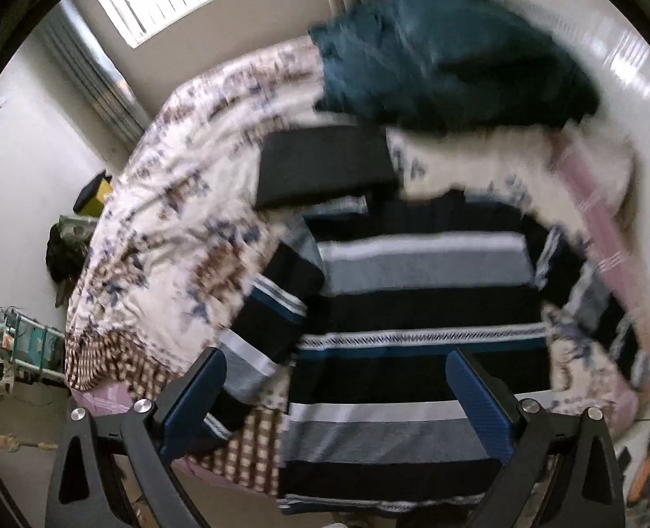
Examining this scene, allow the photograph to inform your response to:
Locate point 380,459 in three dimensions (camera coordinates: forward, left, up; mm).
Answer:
(312, -80, -288)

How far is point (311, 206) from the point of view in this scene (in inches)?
21.58

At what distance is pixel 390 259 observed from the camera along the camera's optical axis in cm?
44.5

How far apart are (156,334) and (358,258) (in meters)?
0.478

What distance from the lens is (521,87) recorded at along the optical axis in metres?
0.434

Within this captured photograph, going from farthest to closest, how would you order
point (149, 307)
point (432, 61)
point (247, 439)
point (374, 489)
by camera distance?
point (149, 307) → point (432, 61) → point (247, 439) → point (374, 489)

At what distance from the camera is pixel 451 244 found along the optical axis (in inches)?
16.68

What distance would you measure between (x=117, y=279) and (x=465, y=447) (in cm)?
91.7

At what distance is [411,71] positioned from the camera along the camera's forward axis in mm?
477

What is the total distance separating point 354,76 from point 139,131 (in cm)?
196.0

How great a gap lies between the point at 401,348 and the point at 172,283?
0.513 metres

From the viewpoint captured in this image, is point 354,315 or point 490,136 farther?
point 490,136

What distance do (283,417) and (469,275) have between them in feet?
1.250

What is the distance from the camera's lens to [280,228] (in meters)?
0.542

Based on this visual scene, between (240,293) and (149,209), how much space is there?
49.4 centimetres

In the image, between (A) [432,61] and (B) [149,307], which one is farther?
(B) [149,307]

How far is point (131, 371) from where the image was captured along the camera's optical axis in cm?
48.3

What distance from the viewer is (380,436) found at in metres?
0.327

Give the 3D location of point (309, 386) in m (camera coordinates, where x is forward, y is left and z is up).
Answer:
(0.386, 0.026, -0.190)

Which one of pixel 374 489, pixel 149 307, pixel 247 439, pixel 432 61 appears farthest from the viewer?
pixel 149 307

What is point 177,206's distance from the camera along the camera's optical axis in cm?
65.7

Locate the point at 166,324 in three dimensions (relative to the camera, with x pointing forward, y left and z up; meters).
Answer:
(0.514, 0.356, -0.134)

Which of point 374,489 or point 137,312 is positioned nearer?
point 374,489
